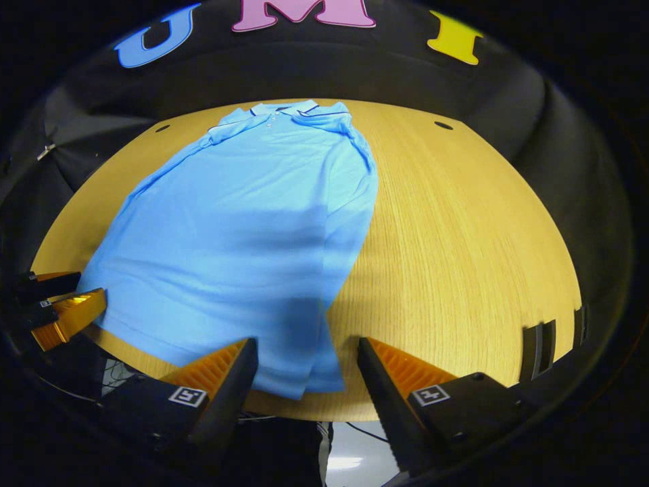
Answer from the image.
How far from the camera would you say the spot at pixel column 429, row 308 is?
15.1 cm.
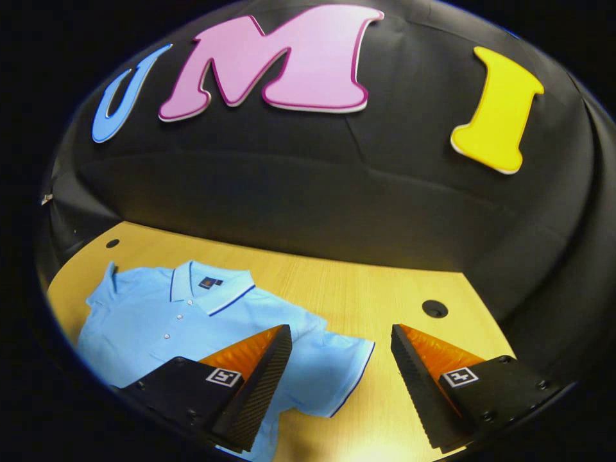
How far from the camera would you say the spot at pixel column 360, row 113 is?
23.6 cm.
